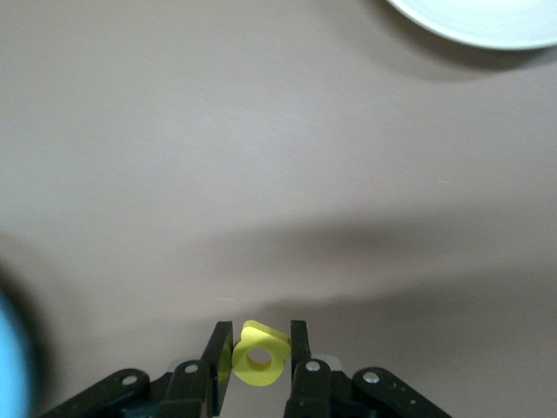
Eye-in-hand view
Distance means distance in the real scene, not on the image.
1. distance from the spot at column 359, row 272 to the spot at column 498, row 235?
3.5 inches.
2. distance from the spot at column 513, row 382 to the spot at column 342, row 142?
7.4 inches.
3. distance from the spot at column 266, row 360 to the spot at column 463, row 241?
5.5 inches.
4. Range to the spot at column 342, row 142?
8.2 inches.
5. the depth at the spot at column 498, row 235?
8.2 inches.
6. Distance of the spot at column 359, row 272 from the lens?
8.5 inches.
7. How much further from the lens than the spot at column 266, row 360 is the spot at column 463, row 241?
1.9 inches.
